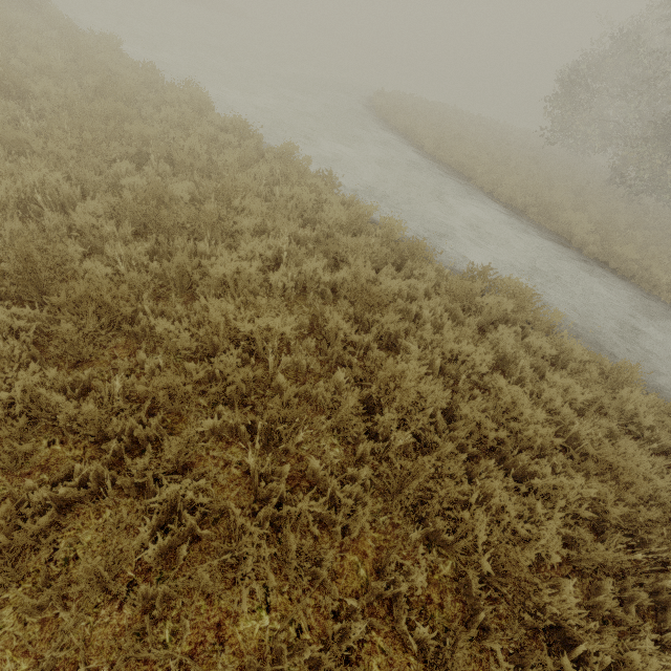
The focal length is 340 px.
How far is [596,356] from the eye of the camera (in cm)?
564

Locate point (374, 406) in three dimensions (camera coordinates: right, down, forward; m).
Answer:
(0.45, 0.82, 3.88)

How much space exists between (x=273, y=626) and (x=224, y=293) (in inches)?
138

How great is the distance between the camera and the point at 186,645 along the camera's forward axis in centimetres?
223

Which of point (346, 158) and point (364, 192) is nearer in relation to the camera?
point (364, 192)

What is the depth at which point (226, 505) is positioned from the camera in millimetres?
2625

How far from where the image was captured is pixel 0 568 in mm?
2238

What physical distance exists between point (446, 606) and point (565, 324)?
6.39m

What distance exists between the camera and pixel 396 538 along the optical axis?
3.08m

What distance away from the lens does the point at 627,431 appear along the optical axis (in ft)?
15.8

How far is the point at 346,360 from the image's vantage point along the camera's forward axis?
4355 mm

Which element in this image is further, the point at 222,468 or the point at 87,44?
the point at 87,44

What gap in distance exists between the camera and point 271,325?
336 cm

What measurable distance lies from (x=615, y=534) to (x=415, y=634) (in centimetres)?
261

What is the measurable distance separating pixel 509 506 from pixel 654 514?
6.33 ft

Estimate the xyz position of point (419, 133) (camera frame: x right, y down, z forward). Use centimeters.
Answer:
(406, -972, 1616)

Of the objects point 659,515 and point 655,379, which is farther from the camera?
point 655,379

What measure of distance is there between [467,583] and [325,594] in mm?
1222

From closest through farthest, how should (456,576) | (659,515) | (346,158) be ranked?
1. (456,576)
2. (659,515)
3. (346,158)

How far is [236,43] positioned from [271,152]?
24.1m

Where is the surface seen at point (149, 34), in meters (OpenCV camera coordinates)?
(-10.21, -16.54, 18.41)

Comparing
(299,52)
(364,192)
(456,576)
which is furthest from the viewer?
(299,52)
